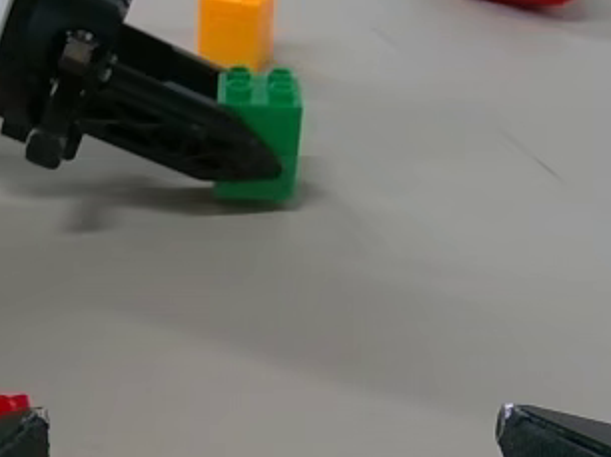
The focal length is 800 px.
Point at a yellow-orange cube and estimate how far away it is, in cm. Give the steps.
Location: (238, 6)
Edges: (197, 18), (271, 22)
Apparent size = √((271 - 197)² + (22 - 18)²) = 74 px
Physical size ≈ 3.5 cm
Depth = focal length · physical size / apparent size = 800 · 3.5 / 74 = 37.8 cm
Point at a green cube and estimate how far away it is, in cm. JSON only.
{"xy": [264, 98], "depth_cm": 28.8}
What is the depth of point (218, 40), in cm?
37.9
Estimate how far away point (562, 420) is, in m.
0.093
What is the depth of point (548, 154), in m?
0.347
